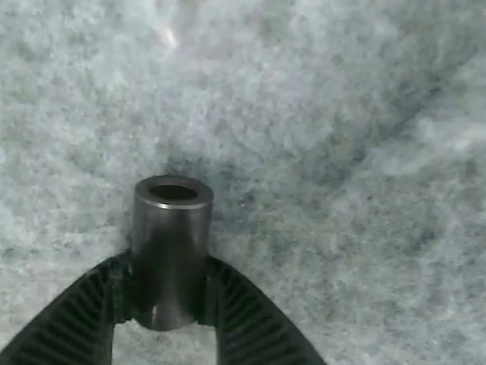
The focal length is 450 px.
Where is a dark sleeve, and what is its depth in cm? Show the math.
Position in the image: (173, 245)
Edges: (161, 330), (175, 175)
Size in pixels = √((175 − 161)² + (330 − 175)²) = 156 px
Real size ≈ 3.9 cm
Depth = focal length × real size / size in pixels = 450 × 3.9 / 156 = 11.2 cm
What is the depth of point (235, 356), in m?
0.090
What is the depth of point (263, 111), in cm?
11.4
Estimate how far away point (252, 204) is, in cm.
12.0
